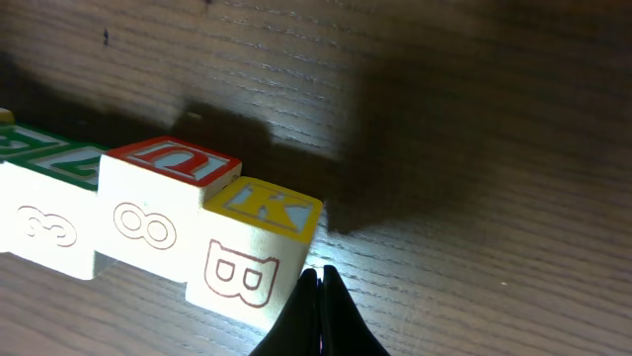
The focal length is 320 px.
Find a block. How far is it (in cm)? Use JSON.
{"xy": [258, 219], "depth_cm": 8.1}
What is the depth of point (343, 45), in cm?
9.3
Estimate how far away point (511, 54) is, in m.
0.087
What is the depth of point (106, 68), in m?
0.107
